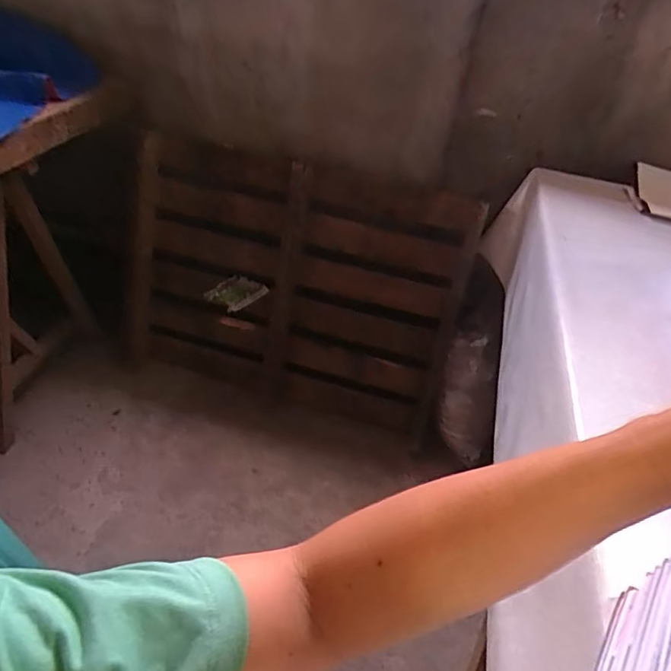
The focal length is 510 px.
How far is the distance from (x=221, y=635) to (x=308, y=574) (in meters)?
0.06

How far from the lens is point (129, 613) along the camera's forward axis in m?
0.22

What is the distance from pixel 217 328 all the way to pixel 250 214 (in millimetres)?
360

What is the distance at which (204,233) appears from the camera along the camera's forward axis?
4.782ft

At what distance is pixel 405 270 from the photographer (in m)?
1.40

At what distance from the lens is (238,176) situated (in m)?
1.38

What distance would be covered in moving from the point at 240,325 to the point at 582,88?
1059 mm

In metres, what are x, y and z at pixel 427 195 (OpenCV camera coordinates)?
(0.250, -0.378, 1.381)

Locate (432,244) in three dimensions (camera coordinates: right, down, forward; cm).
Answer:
(26.1, -24.5, 137.4)

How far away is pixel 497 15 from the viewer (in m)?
1.02

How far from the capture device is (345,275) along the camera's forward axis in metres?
1.46

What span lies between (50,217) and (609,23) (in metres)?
1.46

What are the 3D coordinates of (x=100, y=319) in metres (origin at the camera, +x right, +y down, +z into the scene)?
(-0.695, -0.048, 1.513)

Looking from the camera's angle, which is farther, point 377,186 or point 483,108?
point 377,186

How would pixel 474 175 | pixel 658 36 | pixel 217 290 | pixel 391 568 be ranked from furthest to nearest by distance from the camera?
pixel 217 290 > pixel 474 175 > pixel 658 36 > pixel 391 568

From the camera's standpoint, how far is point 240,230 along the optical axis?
1.45 meters

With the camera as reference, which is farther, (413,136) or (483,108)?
(413,136)

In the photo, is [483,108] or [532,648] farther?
[483,108]

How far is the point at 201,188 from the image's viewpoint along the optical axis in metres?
1.38

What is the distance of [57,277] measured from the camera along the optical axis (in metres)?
1.43

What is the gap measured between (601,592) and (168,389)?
4.258 feet

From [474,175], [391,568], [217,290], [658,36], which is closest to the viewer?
[391,568]

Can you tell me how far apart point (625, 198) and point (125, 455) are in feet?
4.58
